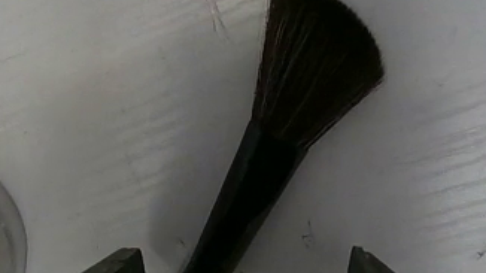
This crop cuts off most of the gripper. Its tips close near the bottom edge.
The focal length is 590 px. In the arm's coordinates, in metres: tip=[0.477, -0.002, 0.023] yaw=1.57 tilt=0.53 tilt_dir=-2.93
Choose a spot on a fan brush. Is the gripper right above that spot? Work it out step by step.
Fan brush: at (319, 66)
Going straight down, the gripper lands at: (246, 259)
Gap right in the picture ~ 0.017 m
Gap up in the picture ~ 0.051 m
Picture right, in the arm's axes = (cos(yaw), sin(yaw)) = (cos(1.57), sin(1.57)) = (0.001, 1.000)
Picture up, in the arm's axes = (-sin(yaw), cos(yaw)) = (-1.000, 0.001)
Move = gap right * picture right + gap up * picture up = 0.017 * (0.001, 1.000) + 0.051 * (-1.000, 0.001) = (-0.051, 0.017) m
Goal = tip + move = (0.477, -0.002) + (-0.051, 0.017) = (0.426, 0.015) m
Distance to move = sqrt((-0.051)**2 + 0.017**2) = 0.054 m
Lined up (within 0.02 m)? 0.054 >= 0.02, so no
